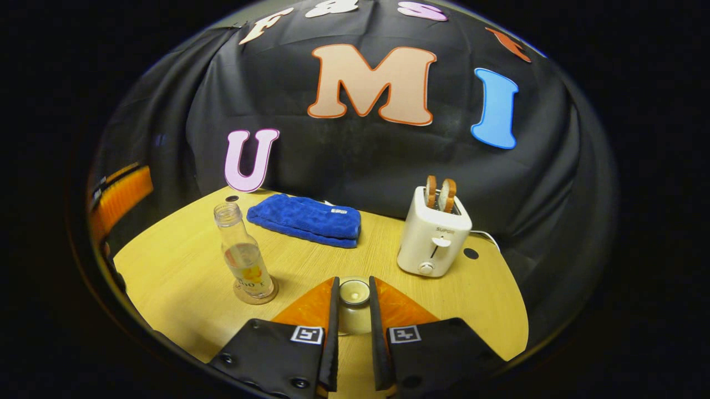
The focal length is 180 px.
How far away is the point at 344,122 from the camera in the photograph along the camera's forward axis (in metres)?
0.514

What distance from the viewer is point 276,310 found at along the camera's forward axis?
244 millimetres

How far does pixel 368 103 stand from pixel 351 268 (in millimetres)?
518

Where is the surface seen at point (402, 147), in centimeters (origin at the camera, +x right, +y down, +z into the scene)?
(14.2, -20.0, 51.5)

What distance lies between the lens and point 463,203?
0.511 meters

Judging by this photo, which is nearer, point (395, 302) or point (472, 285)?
point (395, 302)

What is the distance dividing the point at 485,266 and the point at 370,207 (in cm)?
45.4

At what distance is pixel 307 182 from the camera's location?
26.12 inches

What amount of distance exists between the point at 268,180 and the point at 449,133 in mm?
722

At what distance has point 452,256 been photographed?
321 mm

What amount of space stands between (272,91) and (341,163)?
0.424 metres

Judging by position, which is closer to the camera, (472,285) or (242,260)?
(242,260)

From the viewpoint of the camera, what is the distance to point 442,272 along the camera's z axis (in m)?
0.347

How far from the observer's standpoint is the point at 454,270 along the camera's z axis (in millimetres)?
385

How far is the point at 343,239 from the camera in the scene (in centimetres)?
45.6

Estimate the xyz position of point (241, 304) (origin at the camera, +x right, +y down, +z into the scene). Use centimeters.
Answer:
(-21.3, 21.0, 23.0)

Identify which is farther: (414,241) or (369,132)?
(369,132)
